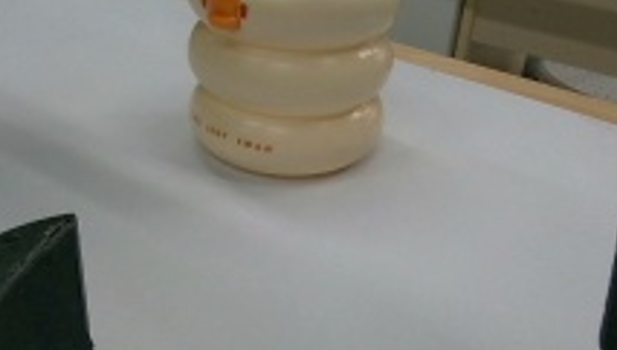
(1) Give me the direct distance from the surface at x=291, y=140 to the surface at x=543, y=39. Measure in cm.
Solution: 131.5 centimeters
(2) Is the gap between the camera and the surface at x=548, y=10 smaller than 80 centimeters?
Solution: no
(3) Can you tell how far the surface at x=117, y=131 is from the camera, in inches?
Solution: 13.7 inches
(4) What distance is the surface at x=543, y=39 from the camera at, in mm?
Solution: 1460 millimeters
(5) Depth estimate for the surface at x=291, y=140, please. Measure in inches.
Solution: 11.7 inches
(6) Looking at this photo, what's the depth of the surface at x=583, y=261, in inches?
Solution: 10.7 inches
